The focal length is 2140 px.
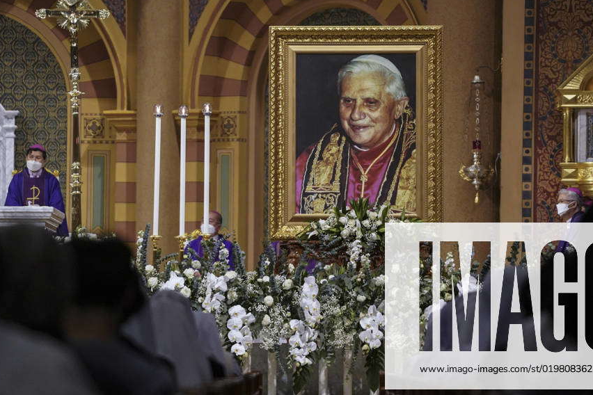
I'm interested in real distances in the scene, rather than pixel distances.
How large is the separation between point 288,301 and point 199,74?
465 inches

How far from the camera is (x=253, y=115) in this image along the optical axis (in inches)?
916

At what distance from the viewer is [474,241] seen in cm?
1949

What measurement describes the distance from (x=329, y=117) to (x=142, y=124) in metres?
3.07

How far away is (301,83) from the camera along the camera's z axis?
64.2ft

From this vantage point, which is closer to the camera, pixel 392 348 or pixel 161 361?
pixel 161 361

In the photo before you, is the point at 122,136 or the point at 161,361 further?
the point at 122,136

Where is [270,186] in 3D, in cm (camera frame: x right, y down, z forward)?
(-23, -10, 1925)

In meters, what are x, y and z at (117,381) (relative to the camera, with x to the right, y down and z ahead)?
(-0.41, 0.43, 4.97)

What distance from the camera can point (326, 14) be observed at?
23.4 metres

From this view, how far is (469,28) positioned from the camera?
65.8ft

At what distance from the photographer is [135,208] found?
2308 cm

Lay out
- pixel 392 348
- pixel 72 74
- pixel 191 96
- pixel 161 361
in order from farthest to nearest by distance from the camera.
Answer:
pixel 191 96 > pixel 72 74 > pixel 392 348 > pixel 161 361

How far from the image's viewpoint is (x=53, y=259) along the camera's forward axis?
4129 millimetres

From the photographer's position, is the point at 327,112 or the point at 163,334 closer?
the point at 163,334

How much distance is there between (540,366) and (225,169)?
1608 cm

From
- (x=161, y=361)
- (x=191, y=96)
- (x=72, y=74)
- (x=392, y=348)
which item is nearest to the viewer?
(x=161, y=361)

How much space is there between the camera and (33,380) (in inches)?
144

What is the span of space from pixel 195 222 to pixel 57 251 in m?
18.4

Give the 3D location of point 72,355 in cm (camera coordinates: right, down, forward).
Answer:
(-46, 32, 435)

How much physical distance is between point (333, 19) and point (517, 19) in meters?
4.47

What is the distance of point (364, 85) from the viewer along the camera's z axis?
19796mm

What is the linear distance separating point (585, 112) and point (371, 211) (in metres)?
6.24
